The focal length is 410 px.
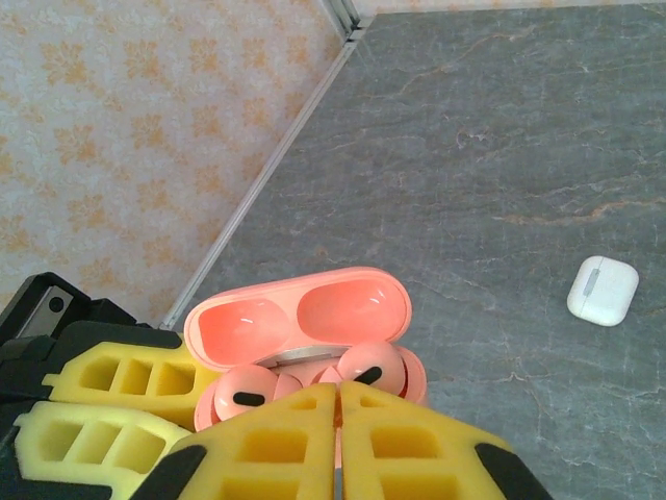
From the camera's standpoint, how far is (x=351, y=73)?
2.218 feet

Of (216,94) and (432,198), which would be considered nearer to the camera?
(432,198)

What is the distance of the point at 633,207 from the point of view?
0.38m

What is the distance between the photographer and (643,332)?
337 millimetres

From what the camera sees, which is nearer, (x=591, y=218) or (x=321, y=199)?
(x=591, y=218)

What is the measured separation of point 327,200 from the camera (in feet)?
1.88

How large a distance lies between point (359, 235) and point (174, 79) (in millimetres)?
358

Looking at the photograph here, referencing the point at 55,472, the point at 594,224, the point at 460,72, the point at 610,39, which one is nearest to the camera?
the point at 55,472

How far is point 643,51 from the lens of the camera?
448mm

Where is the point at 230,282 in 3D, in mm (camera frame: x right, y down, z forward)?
(-156, 53, 594)

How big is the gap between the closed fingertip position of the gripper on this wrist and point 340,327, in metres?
0.02

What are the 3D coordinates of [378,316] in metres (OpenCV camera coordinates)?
(0.011, 0.018, 0.108)

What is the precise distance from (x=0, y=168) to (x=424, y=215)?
0.51 m

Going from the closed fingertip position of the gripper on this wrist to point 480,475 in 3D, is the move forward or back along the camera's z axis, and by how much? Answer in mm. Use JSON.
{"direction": "back", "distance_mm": 38}

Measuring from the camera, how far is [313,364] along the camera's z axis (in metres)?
0.11

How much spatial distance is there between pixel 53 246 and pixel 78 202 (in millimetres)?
67

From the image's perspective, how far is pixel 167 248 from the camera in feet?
2.19

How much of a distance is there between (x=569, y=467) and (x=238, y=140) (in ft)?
2.07

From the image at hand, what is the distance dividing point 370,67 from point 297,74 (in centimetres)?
15.5

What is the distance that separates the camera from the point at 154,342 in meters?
0.13

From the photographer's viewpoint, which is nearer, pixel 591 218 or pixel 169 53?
pixel 591 218

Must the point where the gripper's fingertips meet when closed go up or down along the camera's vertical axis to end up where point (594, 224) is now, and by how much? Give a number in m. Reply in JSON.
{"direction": "up", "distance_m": 0.057}

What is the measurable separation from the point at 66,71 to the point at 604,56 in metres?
0.64

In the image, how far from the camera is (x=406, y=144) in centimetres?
55.2

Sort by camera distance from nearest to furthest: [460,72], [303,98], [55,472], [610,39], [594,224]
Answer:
[55,472] → [594,224] → [610,39] → [460,72] → [303,98]

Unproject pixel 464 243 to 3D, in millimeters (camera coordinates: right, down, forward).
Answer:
(140, -4, 448)

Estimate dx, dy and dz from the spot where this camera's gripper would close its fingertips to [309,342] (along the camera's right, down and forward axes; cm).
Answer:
(-0.8, -1.1, 1.2)
